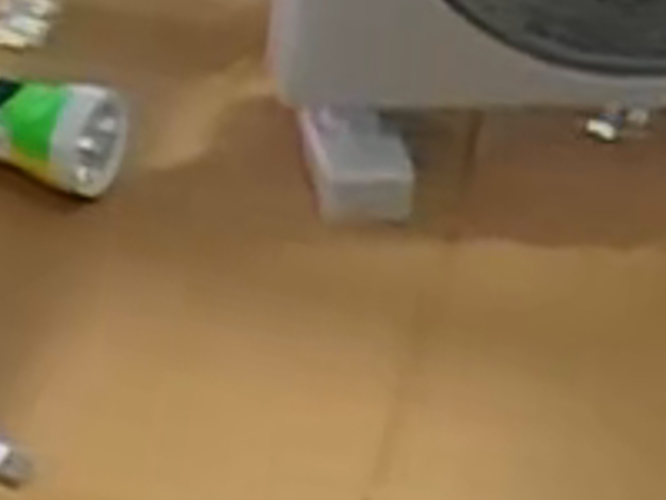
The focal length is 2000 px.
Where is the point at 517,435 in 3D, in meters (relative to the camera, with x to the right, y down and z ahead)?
(0.078, 0.079, 0.863)

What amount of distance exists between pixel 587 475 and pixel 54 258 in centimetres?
26.3

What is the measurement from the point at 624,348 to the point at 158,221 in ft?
0.738

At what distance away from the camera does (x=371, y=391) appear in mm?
867

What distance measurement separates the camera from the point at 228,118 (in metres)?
1.016

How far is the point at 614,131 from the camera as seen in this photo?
106.8cm

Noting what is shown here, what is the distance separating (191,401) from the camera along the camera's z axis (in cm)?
85.0

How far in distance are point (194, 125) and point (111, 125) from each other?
6.2 cm

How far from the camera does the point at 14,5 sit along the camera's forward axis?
3.639 ft

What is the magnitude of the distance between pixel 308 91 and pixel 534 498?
0.257 meters

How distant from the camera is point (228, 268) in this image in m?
0.935

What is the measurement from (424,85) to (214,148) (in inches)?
4.23

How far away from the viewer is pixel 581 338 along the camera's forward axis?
92.2 centimetres

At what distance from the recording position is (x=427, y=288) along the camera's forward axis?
929 mm

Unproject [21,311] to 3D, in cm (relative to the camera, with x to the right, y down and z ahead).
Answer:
(-13.9, 2.7, 89.0)

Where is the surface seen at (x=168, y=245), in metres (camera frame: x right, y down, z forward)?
(-0.078, -0.003, 0.946)

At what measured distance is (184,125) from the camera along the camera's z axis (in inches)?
40.10
